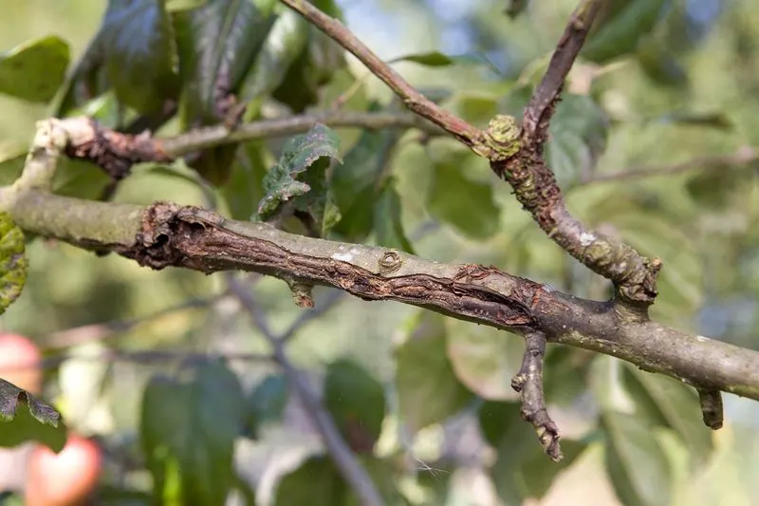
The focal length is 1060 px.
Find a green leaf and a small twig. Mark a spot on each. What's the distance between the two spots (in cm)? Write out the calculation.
Green leaf: pixel (194, 433), depth ≈ 61.0 cm
Small twig: pixel (287, 129), depth ≈ 49.1 cm
Offset in the image plane ≈ 17.3 cm
Depth offset = 61.0 - 49.1 = 11.9 cm
Total distance = sqrt(offset in the image plane^2 + depth offset^2) = sqrt(17.3^2 + 11.9^2) = 21.0 cm
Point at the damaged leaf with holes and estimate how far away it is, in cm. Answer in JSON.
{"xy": [304, 178], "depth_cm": 42.4}
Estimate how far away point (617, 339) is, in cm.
35.6
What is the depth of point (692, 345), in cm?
34.6
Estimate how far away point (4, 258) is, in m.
0.42
